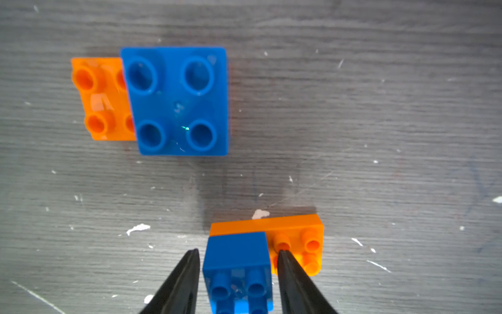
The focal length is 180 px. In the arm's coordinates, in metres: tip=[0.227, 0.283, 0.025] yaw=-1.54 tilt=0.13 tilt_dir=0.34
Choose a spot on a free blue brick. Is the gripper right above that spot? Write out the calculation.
Free blue brick: at (236, 268)
Spot straight below the gripper: (246, 258)
Offset right in the picture ~ -0.004 m
Offset up in the picture ~ 0.006 m (as if seen from straight overhead; perspective puts the point's pixel below the landing spot)
Picture right, in the arm's axes = (cos(yaw), sin(yaw)) = (cos(-1.54), sin(-1.54)) = (0.031, -1.000)
Picture up, in the arm's axes = (-sin(yaw), cos(yaw)) = (1.000, 0.031)
Move = offset right * picture right + offset up * picture up = -0.004 * (0.031, -1.000) + 0.006 * (1.000, 0.031) = (0.006, 0.004) m
Target = tip + move = (0.227, 0.283) + (0.006, 0.004) = (0.233, 0.287) m
Length of the move = sqrt(0.006**2 + 0.004**2) = 0.007 m
Lined up (within 0.02 m)? 0.007 < 0.02, so yes
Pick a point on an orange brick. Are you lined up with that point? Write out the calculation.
Orange brick: at (96, 75)
Spot straight below the gripper: (246, 258)
Offset right in the picture ~ -0.056 m
Offset up in the picture ~ 0.084 m
Picture right, in the arm's axes = (cos(yaw), sin(yaw)) = (cos(-1.54), sin(-1.54)) = (0.031, -1.000)
Picture up, in the arm's axes = (-sin(yaw), cos(yaw)) = (1.000, 0.031)
Move = offset right * picture right + offset up * picture up = -0.056 * (0.031, -1.000) + 0.084 * (1.000, 0.031) = (0.082, 0.059) m
Target = tip + move = (0.227, 0.283) + (0.082, 0.059) = (0.309, 0.342) m
Length of the move = sqrt(0.082**2 + 0.059**2) = 0.101 m
Lined up (within 0.02 m)? 0.101 >= 0.02, so no
